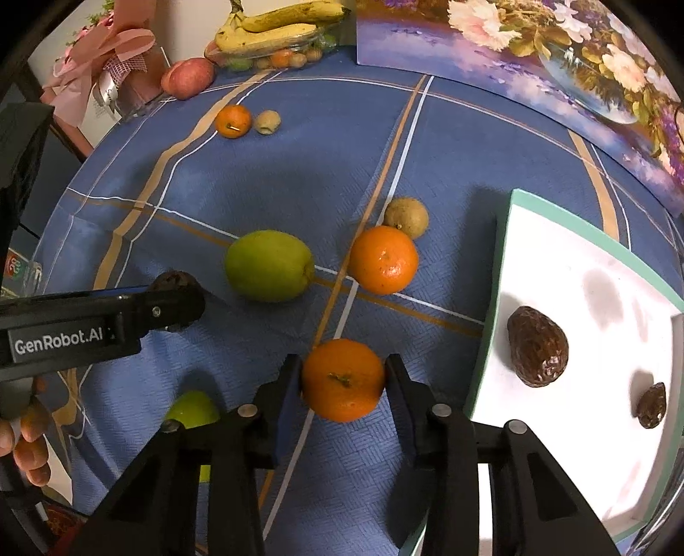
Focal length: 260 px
### Say the depth of the orange at [343, 375]. [centimeters]
10.0

### Give me the width of the orange at [343, 375], please. [centimeters]
3.4

